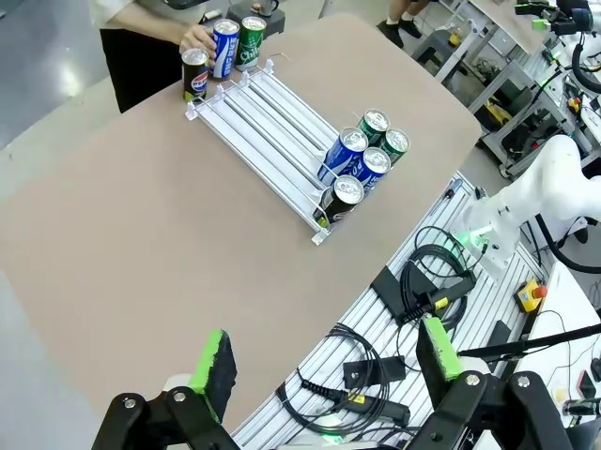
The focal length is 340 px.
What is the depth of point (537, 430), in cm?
6.6
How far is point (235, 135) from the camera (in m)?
0.656
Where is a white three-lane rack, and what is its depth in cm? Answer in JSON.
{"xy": [259, 117], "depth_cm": 68.9}
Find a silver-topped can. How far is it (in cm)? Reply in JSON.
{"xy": [374, 124], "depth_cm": 58.2}
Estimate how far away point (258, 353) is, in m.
0.530
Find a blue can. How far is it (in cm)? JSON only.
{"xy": [347, 150], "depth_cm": 55.2}
